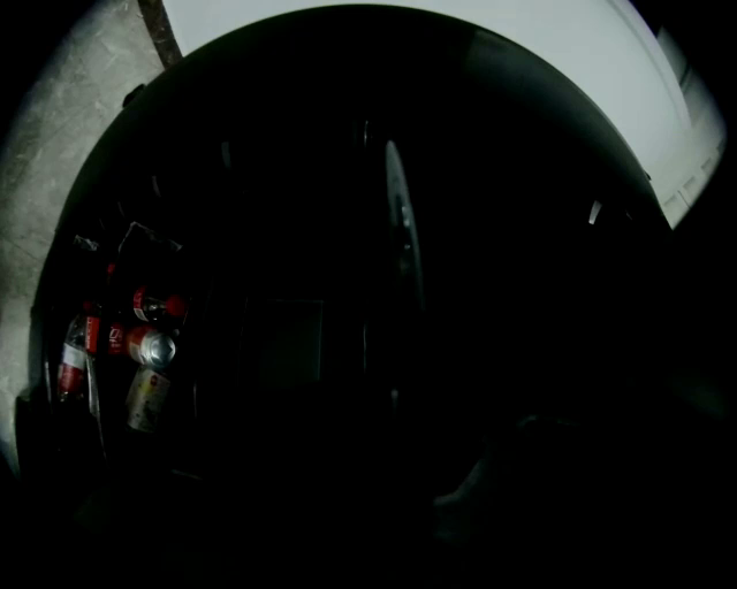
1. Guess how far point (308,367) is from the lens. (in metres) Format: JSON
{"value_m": 0.241}
